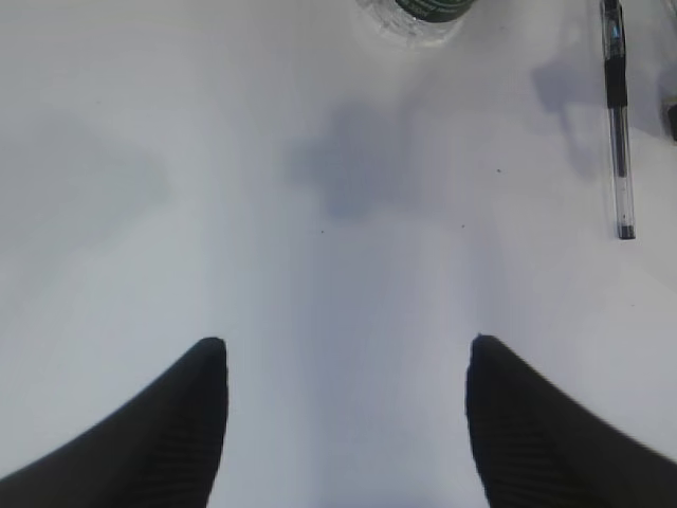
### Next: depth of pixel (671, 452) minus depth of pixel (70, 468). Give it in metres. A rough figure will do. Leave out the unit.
0.27

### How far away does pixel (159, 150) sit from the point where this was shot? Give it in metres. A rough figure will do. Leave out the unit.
0.27

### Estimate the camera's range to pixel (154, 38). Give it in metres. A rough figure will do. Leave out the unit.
0.27

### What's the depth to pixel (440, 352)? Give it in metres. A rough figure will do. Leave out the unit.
0.31

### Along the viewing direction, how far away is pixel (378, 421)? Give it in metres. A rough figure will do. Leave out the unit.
0.30

